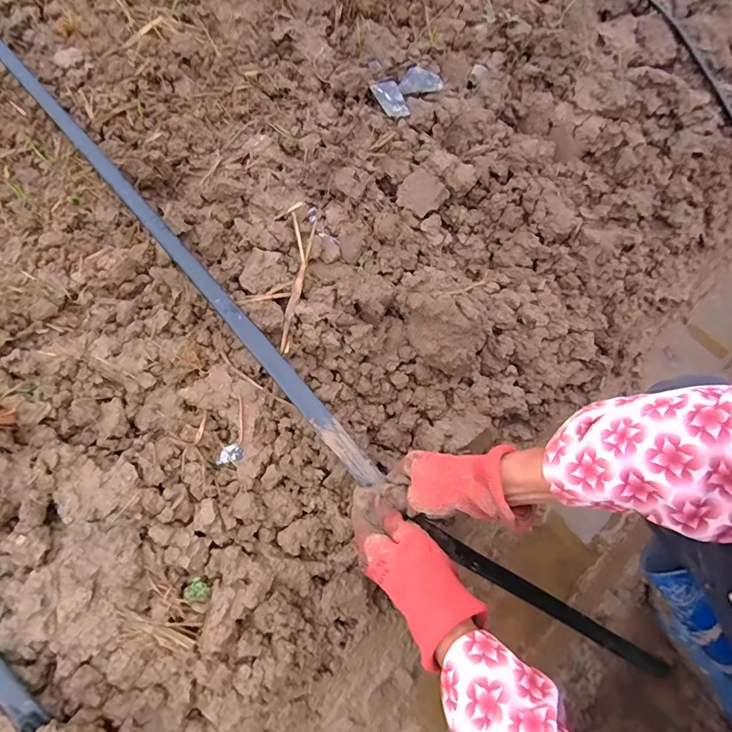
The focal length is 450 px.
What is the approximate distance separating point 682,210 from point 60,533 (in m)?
0.92

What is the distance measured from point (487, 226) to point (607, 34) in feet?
1.45

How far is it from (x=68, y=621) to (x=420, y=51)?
96.4 cm

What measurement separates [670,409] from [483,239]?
15.47 inches

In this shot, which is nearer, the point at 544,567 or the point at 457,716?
the point at 457,716

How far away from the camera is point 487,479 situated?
37.5 cm

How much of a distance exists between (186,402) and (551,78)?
2.397ft

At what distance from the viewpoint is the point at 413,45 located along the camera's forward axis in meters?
0.81

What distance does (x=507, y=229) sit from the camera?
63.1 centimetres

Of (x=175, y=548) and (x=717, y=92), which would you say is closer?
(x=175, y=548)

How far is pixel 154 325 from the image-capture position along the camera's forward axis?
0.56 meters

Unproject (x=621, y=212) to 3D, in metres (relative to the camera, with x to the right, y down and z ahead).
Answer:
(0.383, -0.230, 0.674)

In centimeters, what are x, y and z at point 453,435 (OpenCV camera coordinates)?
(10.7, 8.6, 55.2)

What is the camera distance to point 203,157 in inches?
26.43

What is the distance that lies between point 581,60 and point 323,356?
2.084 ft

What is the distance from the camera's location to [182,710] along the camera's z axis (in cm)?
45.1

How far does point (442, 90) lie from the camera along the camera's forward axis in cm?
74.1

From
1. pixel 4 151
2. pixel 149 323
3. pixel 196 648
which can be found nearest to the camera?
pixel 196 648

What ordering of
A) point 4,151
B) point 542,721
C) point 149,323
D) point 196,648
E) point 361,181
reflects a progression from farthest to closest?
point 4,151, point 361,181, point 149,323, point 196,648, point 542,721

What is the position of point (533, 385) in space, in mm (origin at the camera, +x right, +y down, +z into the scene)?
(216, 26, 582)

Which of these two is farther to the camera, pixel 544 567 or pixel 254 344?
pixel 544 567

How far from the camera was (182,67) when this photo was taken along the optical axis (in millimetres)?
715

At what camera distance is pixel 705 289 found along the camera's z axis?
2.570 ft
